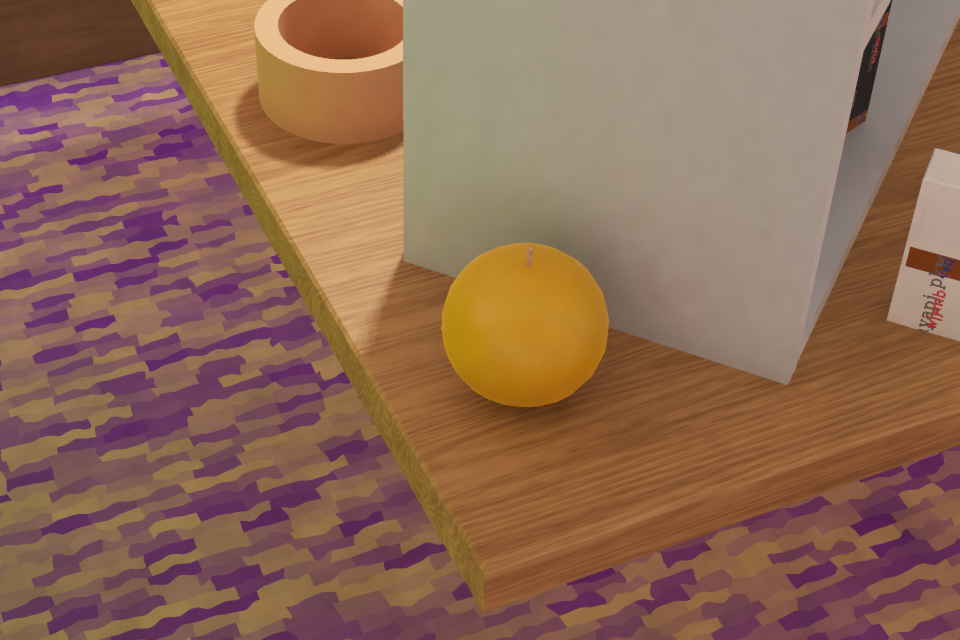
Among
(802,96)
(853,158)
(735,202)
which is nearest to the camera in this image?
(802,96)

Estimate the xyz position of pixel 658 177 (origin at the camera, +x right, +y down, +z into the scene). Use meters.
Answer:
(0.082, -0.066, 0.769)

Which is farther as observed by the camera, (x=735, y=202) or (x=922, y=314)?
(x=922, y=314)

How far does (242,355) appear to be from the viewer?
186.1 cm

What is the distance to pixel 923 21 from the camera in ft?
3.41

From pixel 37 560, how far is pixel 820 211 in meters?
1.11

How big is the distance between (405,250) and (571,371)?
148mm

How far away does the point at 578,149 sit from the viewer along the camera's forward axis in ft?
2.56

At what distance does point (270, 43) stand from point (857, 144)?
335 millimetres

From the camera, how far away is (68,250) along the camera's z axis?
198.8cm

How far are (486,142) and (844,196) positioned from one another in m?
0.22

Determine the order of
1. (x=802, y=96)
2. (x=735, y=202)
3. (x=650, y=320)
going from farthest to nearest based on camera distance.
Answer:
(x=650, y=320) > (x=735, y=202) > (x=802, y=96)

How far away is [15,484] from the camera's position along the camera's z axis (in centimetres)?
170.9

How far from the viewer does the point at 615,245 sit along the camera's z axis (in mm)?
805

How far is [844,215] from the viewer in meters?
0.89

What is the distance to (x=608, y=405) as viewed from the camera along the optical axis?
0.80 meters

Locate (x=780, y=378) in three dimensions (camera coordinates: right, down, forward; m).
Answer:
(0.146, 0.028, 0.812)

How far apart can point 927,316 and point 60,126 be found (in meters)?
1.56

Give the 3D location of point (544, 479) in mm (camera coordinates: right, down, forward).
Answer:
(29, 73, 762)

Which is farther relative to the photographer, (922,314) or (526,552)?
(922,314)

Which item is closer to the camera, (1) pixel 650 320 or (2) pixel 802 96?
(2) pixel 802 96

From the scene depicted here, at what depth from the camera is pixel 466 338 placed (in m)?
0.76

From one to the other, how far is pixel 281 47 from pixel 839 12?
0.36m
